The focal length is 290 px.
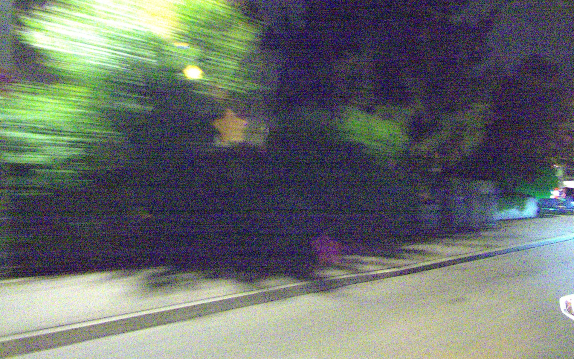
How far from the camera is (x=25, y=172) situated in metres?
4.17

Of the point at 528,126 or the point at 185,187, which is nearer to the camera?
the point at 185,187

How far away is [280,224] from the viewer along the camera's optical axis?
6.40m

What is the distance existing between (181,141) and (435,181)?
11.4 m

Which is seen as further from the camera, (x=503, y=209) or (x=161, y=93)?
(x=503, y=209)

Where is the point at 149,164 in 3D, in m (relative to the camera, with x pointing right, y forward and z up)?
(-2.37, 4.99, 0.28)

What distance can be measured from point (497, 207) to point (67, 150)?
14.9m

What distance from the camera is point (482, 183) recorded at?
34.8 feet

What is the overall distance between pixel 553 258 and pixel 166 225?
7810 millimetres

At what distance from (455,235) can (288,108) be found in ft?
18.3

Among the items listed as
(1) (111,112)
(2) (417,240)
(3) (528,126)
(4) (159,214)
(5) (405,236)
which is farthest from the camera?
(3) (528,126)

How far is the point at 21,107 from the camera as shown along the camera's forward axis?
4290 millimetres

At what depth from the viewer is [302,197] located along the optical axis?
262 inches

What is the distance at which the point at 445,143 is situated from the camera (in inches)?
383

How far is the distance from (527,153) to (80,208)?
1646 centimetres

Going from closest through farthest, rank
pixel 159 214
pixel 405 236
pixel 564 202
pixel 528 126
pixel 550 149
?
pixel 159 214 → pixel 405 236 → pixel 528 126 → pixel 550 149 → pixel 564 202

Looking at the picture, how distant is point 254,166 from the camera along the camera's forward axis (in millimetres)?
5987

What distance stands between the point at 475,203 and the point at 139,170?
10736 millimetres

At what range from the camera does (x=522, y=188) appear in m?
15.8

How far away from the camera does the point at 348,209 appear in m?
7.25

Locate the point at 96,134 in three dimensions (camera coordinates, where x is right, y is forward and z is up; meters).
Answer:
(-3.04, 4.65, 0.72)

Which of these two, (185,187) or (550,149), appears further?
(550,149)

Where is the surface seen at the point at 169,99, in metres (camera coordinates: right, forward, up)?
(-1.88, 4.62, 1.24)
